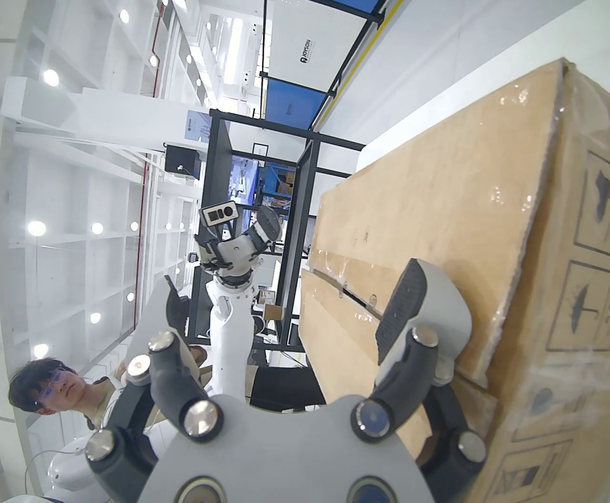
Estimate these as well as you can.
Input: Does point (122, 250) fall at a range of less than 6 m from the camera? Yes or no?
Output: yes
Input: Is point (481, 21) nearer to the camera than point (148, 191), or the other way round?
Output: point (481, 21)
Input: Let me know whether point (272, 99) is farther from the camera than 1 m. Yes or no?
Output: yes
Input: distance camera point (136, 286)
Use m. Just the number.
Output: 4.63
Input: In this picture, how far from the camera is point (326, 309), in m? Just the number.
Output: 0.26
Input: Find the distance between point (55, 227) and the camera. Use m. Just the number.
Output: 3.14
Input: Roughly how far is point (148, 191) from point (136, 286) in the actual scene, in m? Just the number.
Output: 1.94
